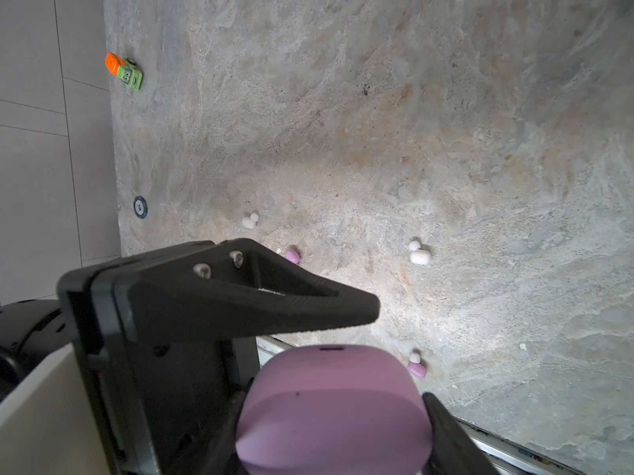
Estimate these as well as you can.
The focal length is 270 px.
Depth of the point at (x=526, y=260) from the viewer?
24.4 cm
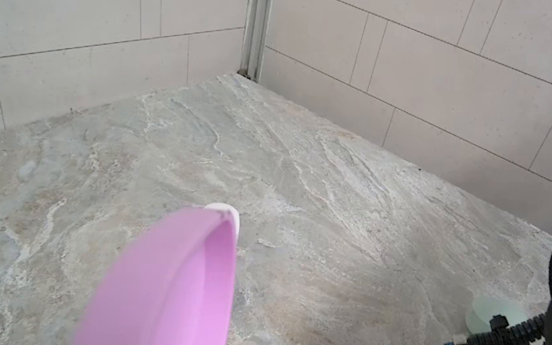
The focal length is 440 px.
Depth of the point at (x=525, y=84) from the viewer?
63.2 cm
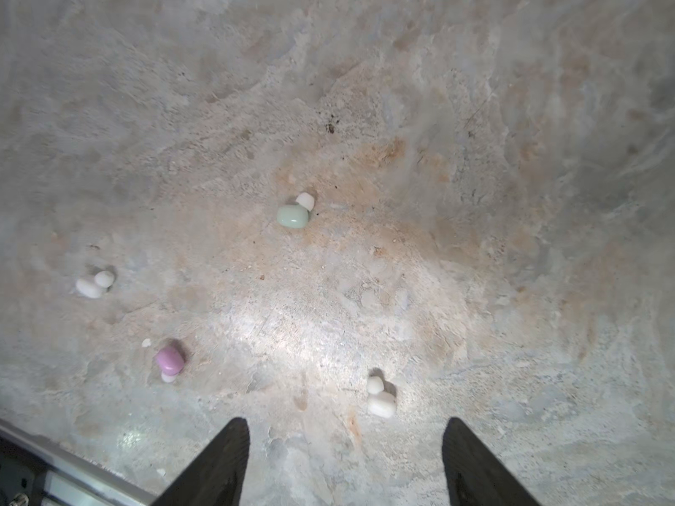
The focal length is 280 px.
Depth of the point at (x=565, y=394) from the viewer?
17.9 cm
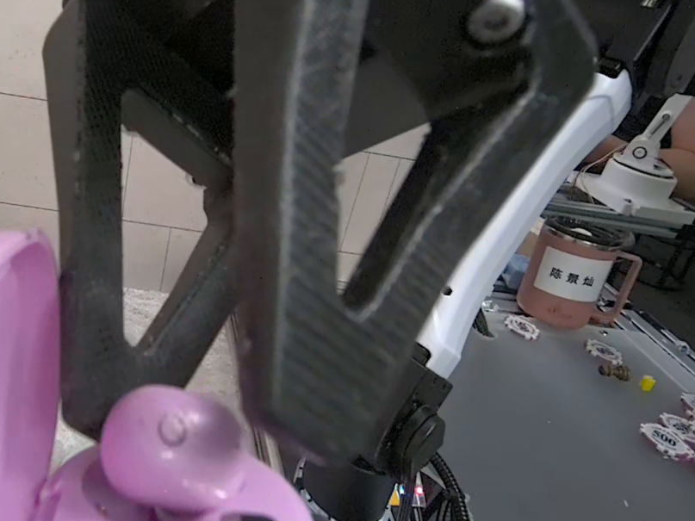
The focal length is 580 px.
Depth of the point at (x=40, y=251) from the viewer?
7.7 cm
